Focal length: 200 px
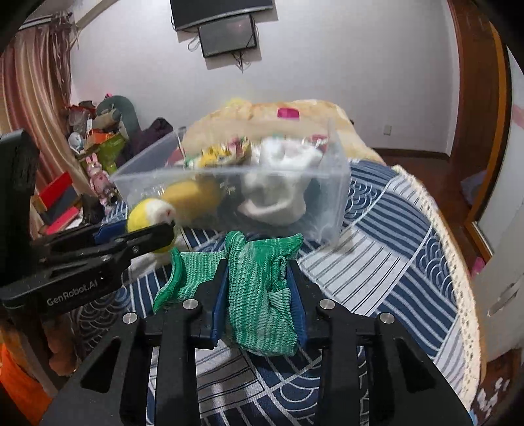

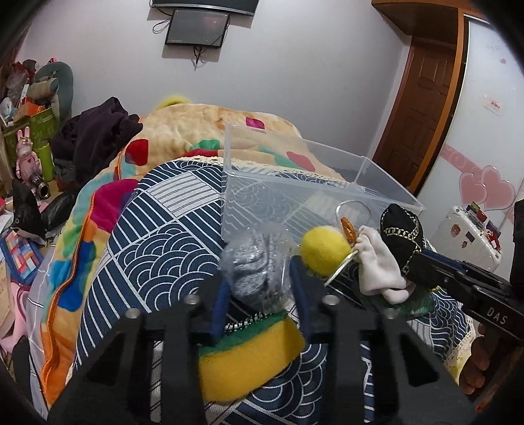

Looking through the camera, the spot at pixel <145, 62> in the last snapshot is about 91.2 centimetres away.
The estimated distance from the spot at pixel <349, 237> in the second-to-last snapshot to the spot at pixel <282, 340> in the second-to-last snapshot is 12.8 centimetres.
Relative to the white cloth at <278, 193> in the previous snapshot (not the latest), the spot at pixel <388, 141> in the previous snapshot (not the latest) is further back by 127.6 centimetres.
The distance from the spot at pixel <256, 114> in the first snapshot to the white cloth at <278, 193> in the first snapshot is 67.1 centimetres.
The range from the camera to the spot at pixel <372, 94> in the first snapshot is 118.3 centimetres.
